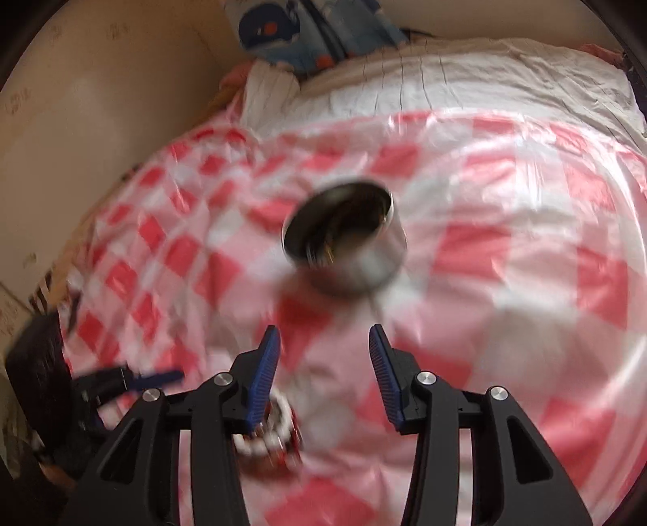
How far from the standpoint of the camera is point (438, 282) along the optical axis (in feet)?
0.53

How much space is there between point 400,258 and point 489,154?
0.521 feet

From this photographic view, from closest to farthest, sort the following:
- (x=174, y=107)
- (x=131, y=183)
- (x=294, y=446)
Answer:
(x=294, y=446) → (x=131, y=183) → (x=174, y=107)

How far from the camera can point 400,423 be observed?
6.3cm

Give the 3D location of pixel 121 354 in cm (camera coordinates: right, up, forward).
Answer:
(-30.6, -12.4, 26.5)

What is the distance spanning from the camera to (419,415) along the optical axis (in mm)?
63

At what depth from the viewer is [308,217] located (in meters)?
0.23

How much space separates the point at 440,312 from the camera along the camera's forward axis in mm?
147

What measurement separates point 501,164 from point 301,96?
0.67 metres

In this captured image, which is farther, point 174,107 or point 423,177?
point 174,107

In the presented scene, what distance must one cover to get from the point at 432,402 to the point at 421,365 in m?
0.08

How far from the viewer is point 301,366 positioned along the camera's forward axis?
173 millimetres

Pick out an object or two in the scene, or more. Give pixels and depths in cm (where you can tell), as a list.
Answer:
- blurred tin [344, 243]: 22.4 cm
- beige wall [101, 101]

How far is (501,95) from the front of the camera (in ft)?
0.94

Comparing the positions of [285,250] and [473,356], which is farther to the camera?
[285,250]

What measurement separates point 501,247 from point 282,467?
8.53 inches

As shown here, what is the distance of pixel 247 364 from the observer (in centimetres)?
8.8

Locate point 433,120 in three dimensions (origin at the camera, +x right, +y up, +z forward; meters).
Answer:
(0.140, 0.195, 0.258)
